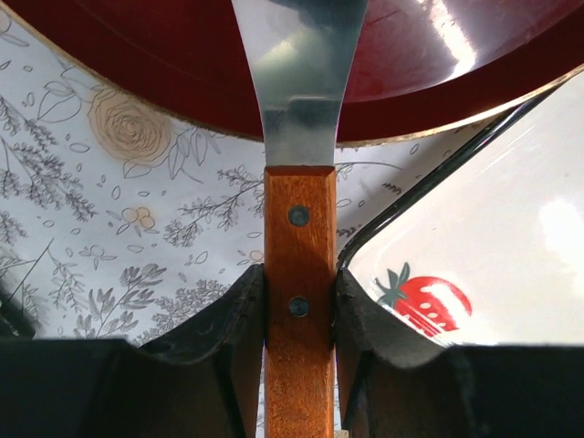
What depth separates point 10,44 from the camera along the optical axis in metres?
0.173

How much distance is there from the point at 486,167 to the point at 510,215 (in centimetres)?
3.1

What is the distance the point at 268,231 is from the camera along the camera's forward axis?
12.3cm

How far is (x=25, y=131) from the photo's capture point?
0.195m

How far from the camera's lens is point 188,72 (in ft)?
0.550

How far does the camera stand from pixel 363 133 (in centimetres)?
15.3

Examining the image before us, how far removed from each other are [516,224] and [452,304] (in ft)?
0.196

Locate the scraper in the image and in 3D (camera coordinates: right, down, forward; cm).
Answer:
(299, 82), at (0.2, -4.1, 11.7)

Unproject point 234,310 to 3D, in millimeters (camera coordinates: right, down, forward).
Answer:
(-14, 22, 95)

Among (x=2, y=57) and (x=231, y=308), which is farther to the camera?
(x=2, y=57)

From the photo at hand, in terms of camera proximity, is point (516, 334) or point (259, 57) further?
point (516, 334)

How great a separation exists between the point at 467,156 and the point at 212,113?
4.24 inches

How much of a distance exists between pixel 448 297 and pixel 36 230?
239 mm

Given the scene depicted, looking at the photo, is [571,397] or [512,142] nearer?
[571,397]

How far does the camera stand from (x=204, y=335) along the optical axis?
0.080 meters

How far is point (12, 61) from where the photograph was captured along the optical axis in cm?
17.7

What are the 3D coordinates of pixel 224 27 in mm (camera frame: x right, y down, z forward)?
(-27, -77, 159)

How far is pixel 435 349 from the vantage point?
0.072 metres
